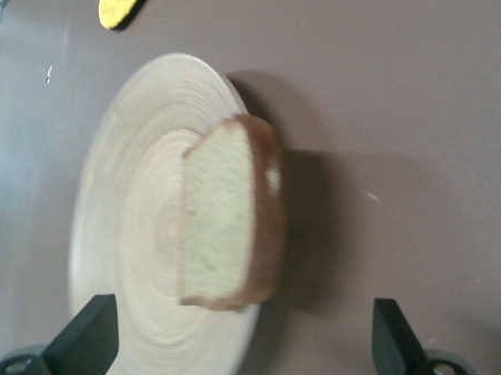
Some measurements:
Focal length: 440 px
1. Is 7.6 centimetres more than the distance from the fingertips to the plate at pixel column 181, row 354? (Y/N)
N
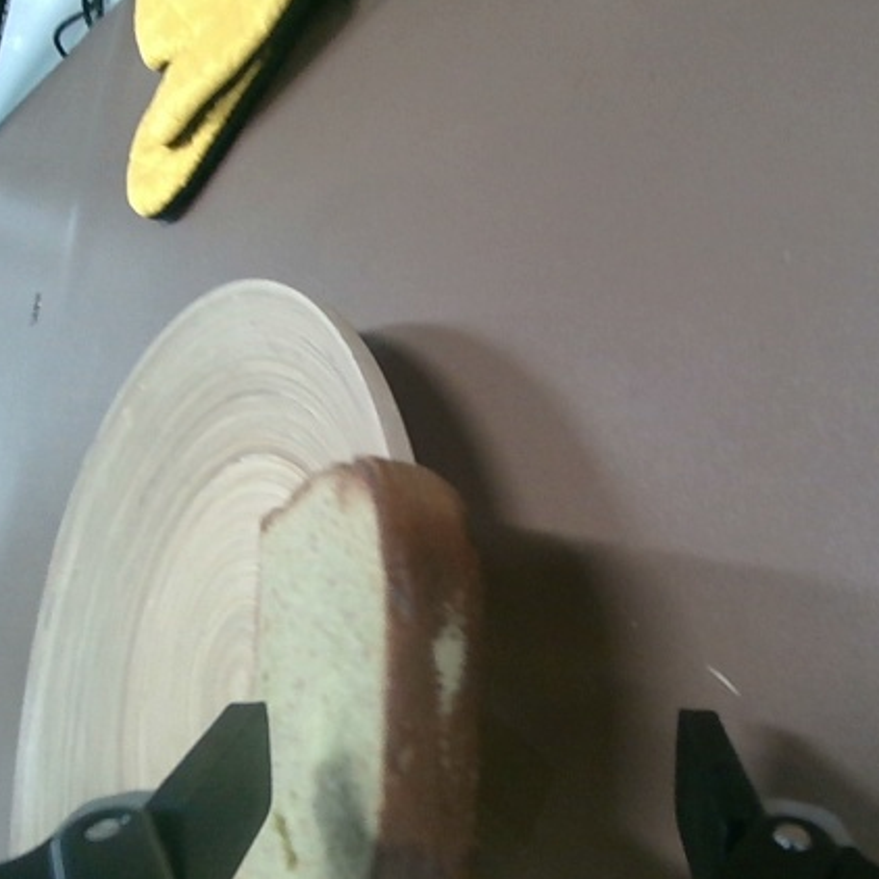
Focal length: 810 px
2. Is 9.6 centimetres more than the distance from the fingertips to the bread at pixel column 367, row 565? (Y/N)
Y
